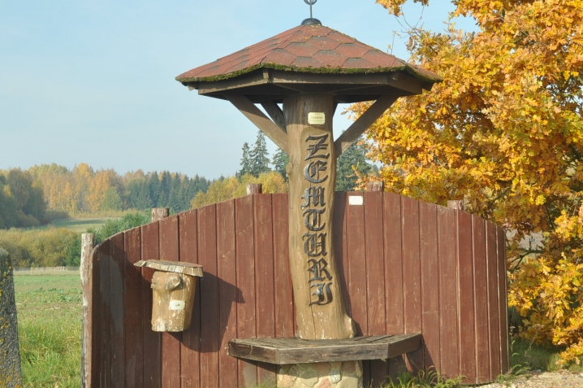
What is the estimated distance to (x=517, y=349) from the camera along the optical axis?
8487 millimetres

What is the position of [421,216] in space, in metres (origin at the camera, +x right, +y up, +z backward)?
(1.30, -0.23, -6.83)

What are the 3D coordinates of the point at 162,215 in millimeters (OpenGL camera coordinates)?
(-1185, -201, -6349)

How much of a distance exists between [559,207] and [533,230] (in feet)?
1.78

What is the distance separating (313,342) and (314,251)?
32.6 inches

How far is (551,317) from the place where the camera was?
7.79 m

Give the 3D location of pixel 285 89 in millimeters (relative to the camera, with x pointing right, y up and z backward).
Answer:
(-58, 1004, -6601)

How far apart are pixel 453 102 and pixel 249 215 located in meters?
3.33

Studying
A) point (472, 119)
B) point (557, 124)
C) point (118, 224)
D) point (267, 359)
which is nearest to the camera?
point (267, 359)

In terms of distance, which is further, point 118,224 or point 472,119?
point 118,224

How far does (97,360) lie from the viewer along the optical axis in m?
5.95

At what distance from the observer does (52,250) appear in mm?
48479

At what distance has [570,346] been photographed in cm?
768

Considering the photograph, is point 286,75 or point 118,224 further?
point 118,224

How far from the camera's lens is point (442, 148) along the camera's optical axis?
858 cm

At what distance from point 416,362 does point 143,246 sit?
2893mm

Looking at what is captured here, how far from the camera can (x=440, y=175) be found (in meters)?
8.37

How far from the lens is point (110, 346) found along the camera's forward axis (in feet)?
19.9

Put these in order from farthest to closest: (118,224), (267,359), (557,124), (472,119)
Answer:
(118,224)
(472,119)
(557,124)
(267,359)

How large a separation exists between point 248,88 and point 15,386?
325cm

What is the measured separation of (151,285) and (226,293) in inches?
28.3

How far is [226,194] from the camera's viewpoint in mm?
52584
